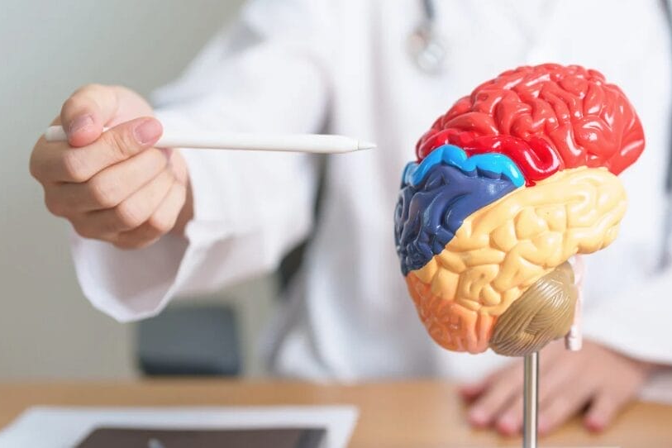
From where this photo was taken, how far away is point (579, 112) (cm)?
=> 69.3 centimetres
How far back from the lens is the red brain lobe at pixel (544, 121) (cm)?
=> 68.6 centimetres
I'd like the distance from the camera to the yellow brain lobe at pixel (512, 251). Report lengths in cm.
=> 66.9 centimetres
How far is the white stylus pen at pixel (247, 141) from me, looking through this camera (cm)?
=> 67.7 centimetres
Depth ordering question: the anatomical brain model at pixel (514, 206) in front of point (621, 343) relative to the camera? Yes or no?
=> yes
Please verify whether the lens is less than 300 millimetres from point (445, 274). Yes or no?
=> no
